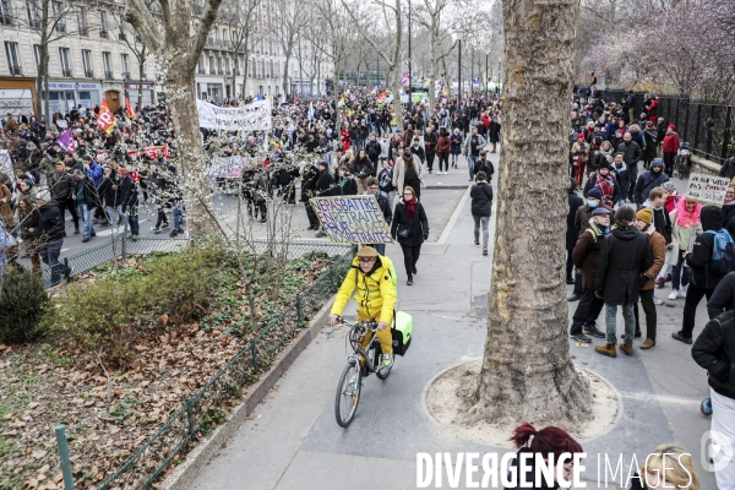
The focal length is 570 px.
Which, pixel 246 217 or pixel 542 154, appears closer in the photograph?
pixel 542 154

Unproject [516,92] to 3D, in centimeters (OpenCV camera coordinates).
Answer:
(136, -140, 526)

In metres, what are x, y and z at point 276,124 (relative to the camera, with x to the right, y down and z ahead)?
(-3.53, -4.67, 22.22)

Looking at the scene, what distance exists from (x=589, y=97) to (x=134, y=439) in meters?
44.3

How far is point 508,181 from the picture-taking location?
543 cm

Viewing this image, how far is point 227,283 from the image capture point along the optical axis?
9984 mm

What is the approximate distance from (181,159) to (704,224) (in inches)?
366

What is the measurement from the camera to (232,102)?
39.8 meters

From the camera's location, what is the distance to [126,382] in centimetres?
675

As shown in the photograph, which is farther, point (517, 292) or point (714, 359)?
point (517, 292)

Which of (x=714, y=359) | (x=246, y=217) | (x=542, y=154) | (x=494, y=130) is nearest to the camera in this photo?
(x=714, y=359)

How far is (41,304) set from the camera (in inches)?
322

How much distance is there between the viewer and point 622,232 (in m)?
6.60

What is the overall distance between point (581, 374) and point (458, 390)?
1.40 m

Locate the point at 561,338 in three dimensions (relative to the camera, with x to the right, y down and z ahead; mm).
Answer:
(1927, 930, 5695)

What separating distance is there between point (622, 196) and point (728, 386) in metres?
10.4

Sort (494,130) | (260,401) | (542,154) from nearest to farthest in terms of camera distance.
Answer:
(542,154) → (260,401) → (494,130)

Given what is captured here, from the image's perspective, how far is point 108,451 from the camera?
17.5ft

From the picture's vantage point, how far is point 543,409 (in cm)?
556

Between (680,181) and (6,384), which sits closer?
(6,384)

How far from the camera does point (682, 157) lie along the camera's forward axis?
17.9m

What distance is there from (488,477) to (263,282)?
5.78 m

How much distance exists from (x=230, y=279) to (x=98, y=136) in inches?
701
